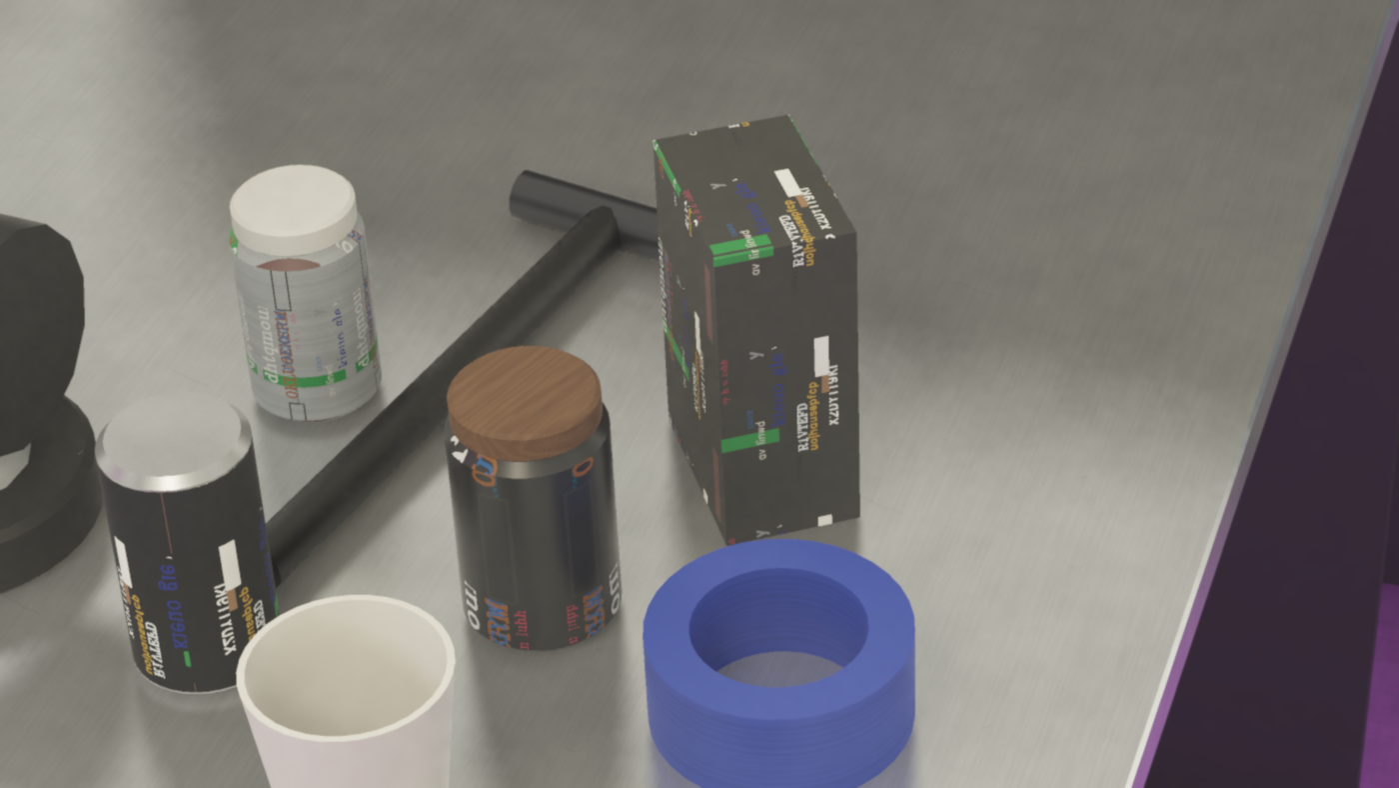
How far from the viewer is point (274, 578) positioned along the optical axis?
1.51 meters

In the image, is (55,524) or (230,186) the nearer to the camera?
(55,524)

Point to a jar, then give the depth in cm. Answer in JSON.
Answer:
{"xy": [305, 293], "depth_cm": 156.4}

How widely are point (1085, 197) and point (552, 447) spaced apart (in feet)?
1.46

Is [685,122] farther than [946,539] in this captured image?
Yes

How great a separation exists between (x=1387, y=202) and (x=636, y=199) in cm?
63.4

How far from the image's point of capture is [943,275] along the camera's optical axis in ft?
5.56

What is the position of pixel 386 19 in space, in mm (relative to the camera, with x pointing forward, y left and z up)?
(1914, 179, 214)

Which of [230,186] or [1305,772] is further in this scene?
[1305,772]

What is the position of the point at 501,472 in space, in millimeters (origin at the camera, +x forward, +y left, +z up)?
(1414, 84, -33)

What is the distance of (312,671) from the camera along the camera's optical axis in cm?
136.1

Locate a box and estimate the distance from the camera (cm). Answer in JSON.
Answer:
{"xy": [759, 327], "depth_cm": 146.2}

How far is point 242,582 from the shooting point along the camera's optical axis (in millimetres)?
1435

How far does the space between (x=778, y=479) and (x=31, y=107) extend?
56.3cm

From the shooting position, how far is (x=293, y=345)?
158.2 centimetres

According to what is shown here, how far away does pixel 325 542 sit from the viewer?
1545 millimetres

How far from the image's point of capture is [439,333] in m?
1.67

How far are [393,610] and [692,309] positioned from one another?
23.0 centimetres

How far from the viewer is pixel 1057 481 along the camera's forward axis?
1560mm
